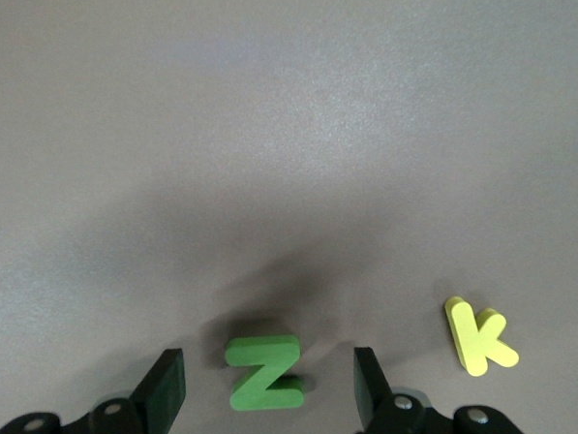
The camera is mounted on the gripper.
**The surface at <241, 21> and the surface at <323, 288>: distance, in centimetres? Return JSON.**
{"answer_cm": 11.1}

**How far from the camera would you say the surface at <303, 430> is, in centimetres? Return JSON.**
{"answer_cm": 16.4}

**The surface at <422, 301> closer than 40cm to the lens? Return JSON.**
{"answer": true}

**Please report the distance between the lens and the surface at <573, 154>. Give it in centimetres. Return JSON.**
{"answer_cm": 14.9}

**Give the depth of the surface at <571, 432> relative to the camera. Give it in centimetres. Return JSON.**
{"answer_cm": 16.2}

